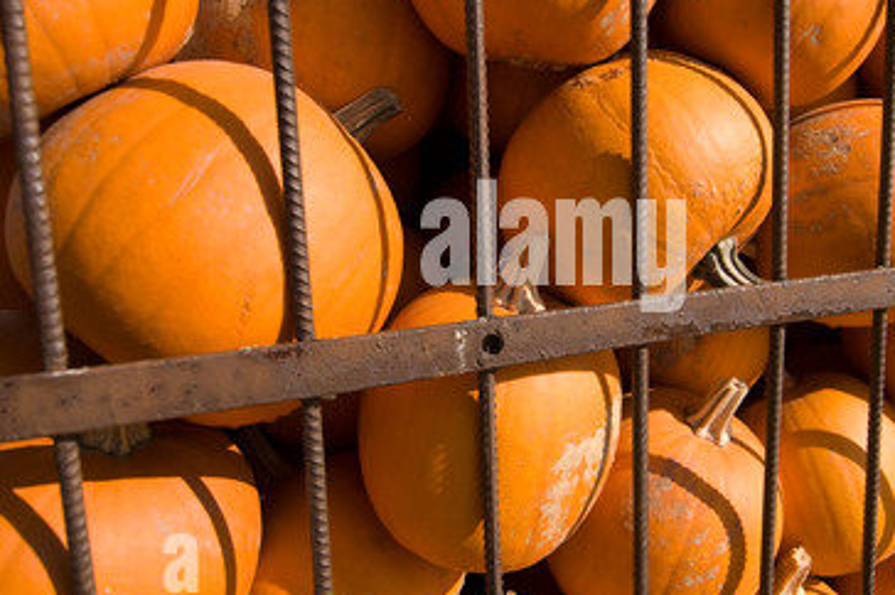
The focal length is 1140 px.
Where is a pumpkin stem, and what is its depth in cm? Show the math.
Pixel: (116, 438)
Opposite edges: (82, 443), (151, 433)
Size in pixels = √((151 - 82)² + (443 - 433)²) = 70 px
True size ≈ 5.8 cm
Distance from the camera = focal length × true size / size in pixels = 1140 × 5.8 / 70 = 94.5 cm
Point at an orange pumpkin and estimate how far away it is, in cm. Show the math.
Pixel: (451, 456)
Opposite edges: (372, 502), (618, 379)
Size in pixels = √((618 - 372)² + (502 - 379)²) = 275 px
True size ≈ 24.7 cm
Distance from the camera = focal length × true size / size in pixels = 1140 × 24.7 / 275 = 102.4 cm
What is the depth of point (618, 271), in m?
1.076
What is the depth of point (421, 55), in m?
1.176
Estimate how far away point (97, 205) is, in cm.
89.5
